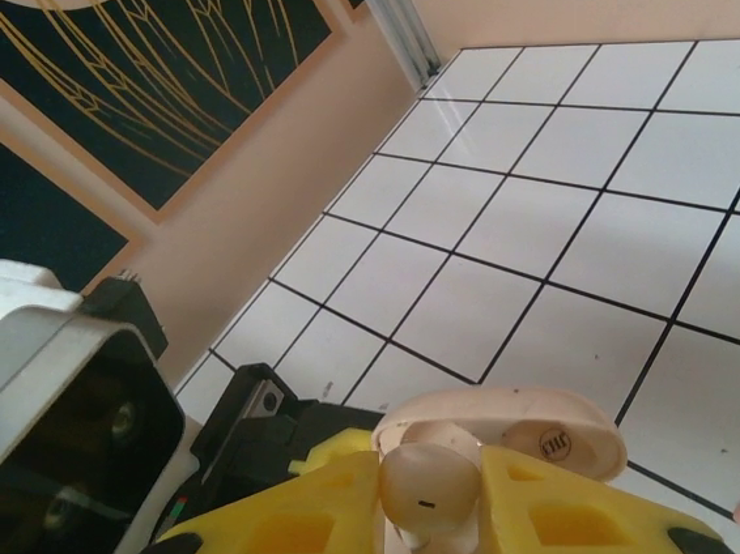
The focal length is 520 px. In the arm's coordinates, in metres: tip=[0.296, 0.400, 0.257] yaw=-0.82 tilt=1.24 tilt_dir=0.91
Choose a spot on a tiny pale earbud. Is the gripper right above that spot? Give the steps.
Tiny pale earbud: pixel (432, 485)
Spot straight below the gripper: (429, 479)
Gap right in the picture ≈ 0.004 m
Gap up in the picture ≈ -0.006 m
Picture right, in the arm's axes = (cos(yaw), sin(yaw)) = (cos(-0.82), sin(-0.82)) = (0.682, -0.731)
Picture up, in the arm's axes = (-sin(yaw), cos(yaw)) = (0.731, 0.682)
Move = gap right × picture right + gap up × picture up = 0.004 × (0.682, -0.731) + (-0.006) × (0.731, 0.682) = (-0.002, -0.007) m
Target = tip + move = (0.296, 0.400) + (-0.002, -0.007) = (0.294, 0.393) m
Length of the move = √((-0.002)² + (-0.007)²) = 0.007 m
Lined up (within 0.02 m)? 0.007 < 0.02, so yes
